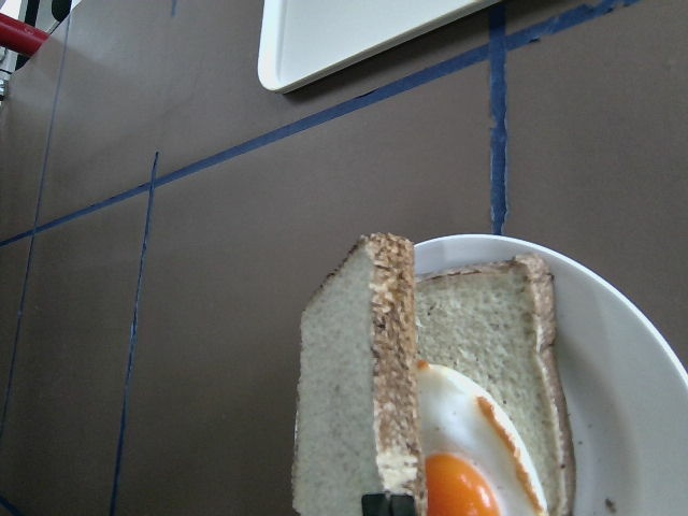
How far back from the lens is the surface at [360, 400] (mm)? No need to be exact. approx. 136 mm
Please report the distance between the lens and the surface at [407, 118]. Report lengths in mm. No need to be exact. approx. 332 mm
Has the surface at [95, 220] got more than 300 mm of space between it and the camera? yes
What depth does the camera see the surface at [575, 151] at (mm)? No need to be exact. approx. 249 mm
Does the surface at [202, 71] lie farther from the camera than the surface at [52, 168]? no
